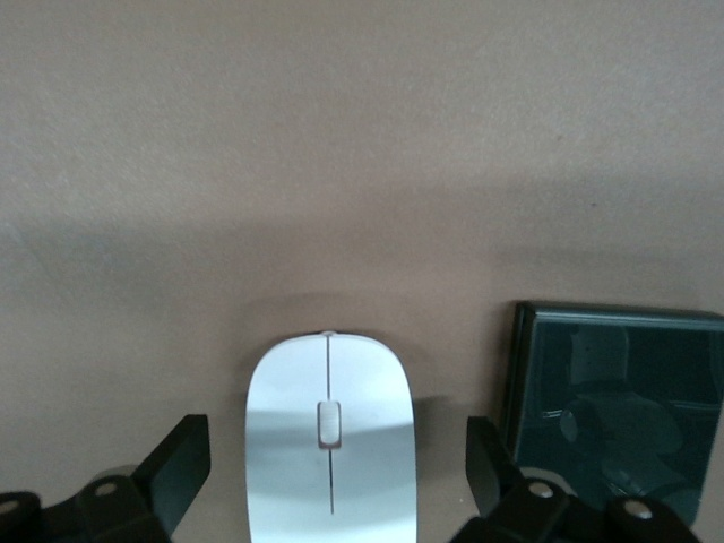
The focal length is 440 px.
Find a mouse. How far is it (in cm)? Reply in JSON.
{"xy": [330, 419], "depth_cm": 14.0}
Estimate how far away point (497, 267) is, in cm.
15.3
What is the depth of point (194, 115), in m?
0.140
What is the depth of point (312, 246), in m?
0.150
